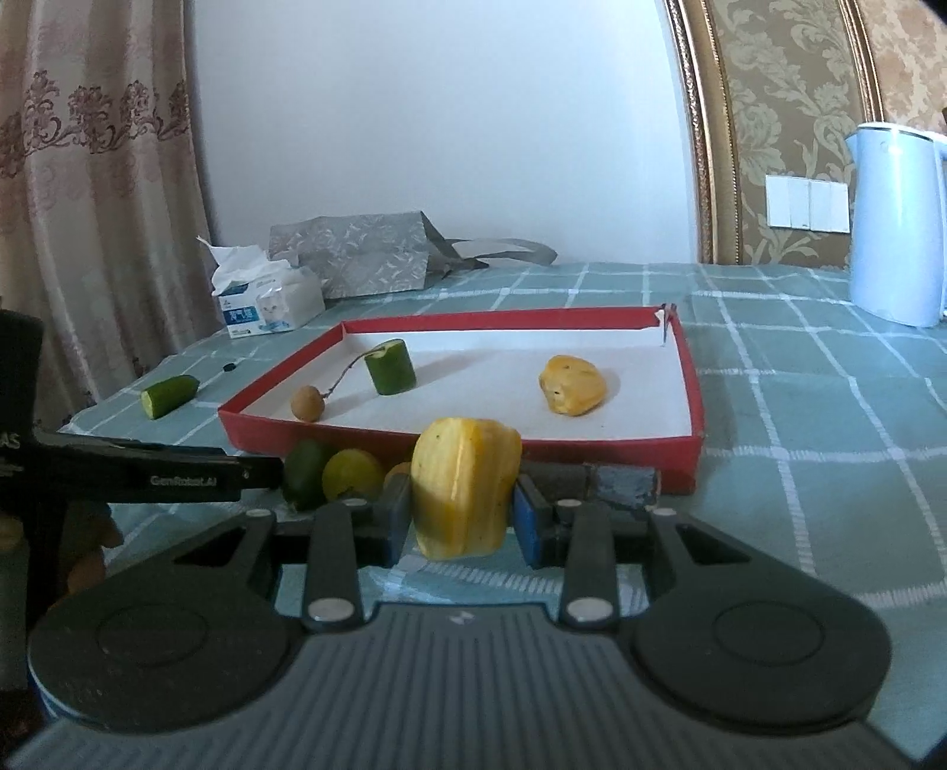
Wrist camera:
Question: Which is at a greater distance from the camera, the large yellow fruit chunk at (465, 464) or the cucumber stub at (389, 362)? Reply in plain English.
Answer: Of the pair the large yellow fruit chunk at (465, 464) and the cucumber stub at (389, 362), the one farther out is the cucumber stub.

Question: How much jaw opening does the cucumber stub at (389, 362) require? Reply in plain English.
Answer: The real-world width of the cucumber stub at (389, 362) is close to 3cm.

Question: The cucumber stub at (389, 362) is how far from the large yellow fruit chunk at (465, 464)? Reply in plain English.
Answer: The distance from the large yellow fruit chunk at (465, 464) to the cucumber stub at (389, 362) is 22cm.

